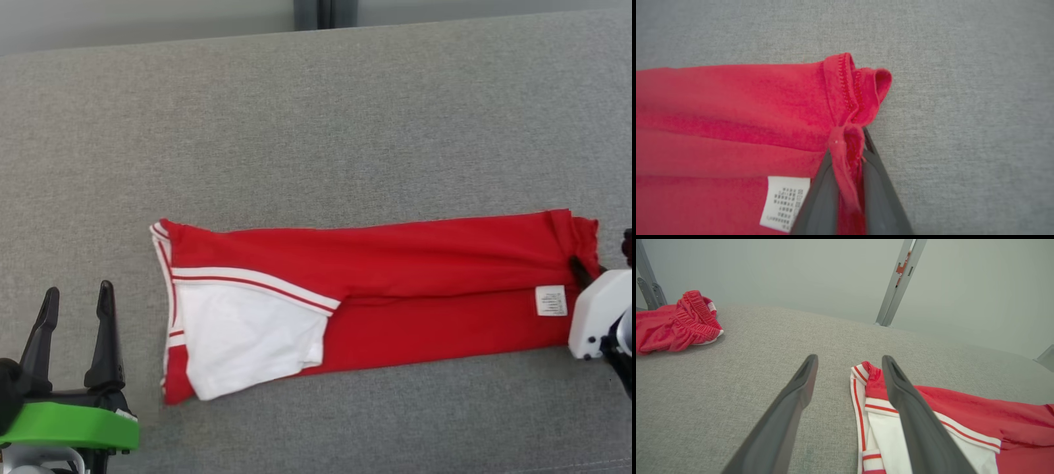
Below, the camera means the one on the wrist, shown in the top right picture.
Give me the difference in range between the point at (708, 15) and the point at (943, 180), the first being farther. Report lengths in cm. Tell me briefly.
5.3 centimeters behind.
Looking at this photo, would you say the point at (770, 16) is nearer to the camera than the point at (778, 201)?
No
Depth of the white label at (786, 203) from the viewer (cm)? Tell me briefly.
Maybe 8.8 centimeters.
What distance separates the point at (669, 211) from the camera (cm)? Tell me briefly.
9.5 centimeters, roughly.
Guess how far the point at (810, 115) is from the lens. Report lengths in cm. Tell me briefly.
About 10.4 centimeters from the camera.
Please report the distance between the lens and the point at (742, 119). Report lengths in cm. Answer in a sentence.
The camera is 9.9 centimeters from the point at (742, 119).
